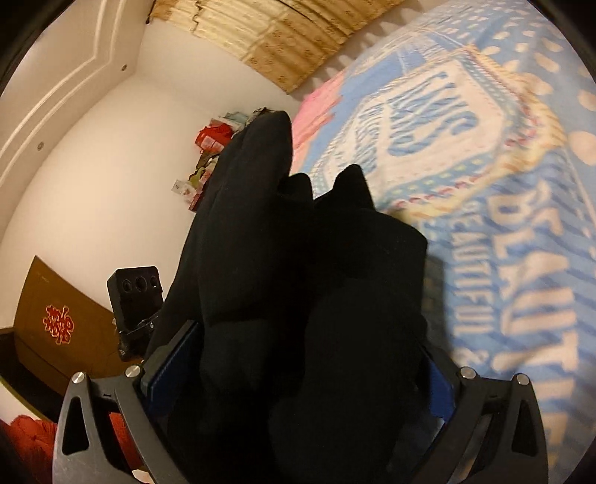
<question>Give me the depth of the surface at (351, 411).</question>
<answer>63 millimeters</answer>
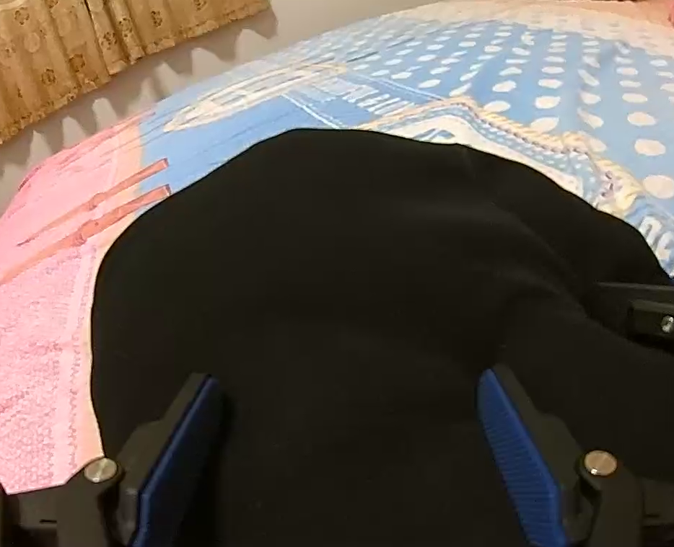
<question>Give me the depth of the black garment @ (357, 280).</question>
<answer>134 millimeters</answer>
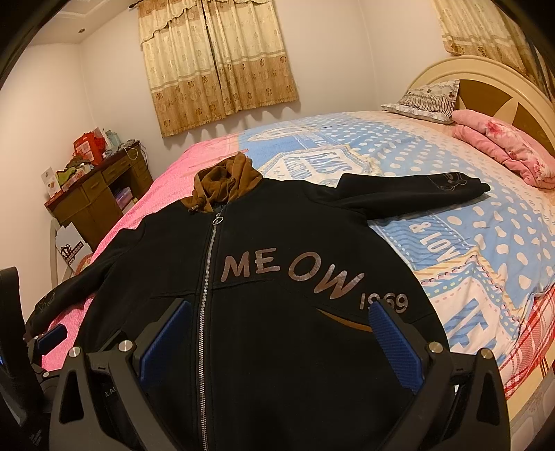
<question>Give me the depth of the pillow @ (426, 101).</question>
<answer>980 millimeters</answer>
